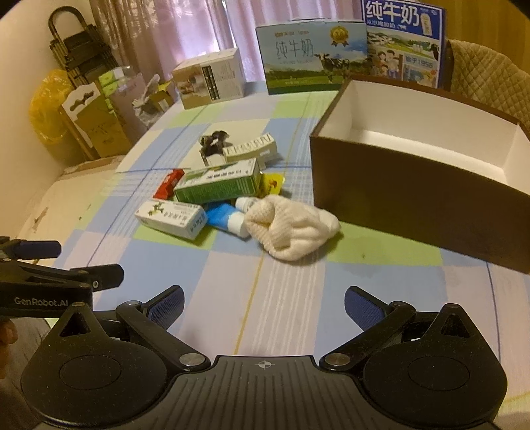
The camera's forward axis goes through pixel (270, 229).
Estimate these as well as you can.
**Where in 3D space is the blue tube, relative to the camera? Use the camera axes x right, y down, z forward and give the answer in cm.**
[-5.0, -1.4, 31.9]

